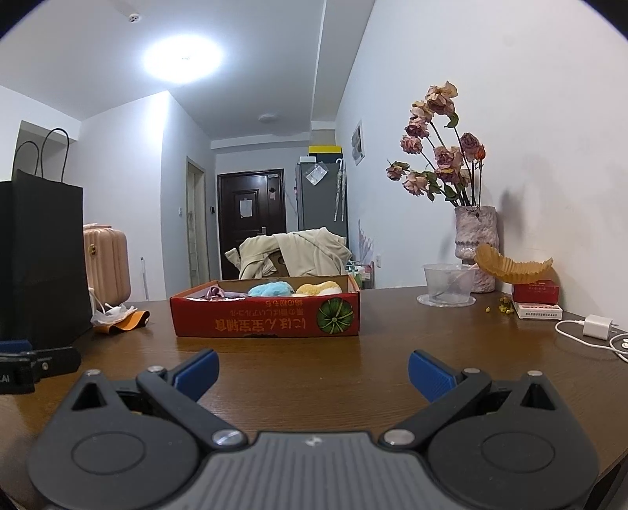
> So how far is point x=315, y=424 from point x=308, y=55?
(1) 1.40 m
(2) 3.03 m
2
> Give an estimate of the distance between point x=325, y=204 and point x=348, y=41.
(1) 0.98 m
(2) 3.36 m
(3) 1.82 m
3
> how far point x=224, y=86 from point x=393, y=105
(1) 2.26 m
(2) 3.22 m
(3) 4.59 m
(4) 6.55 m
1
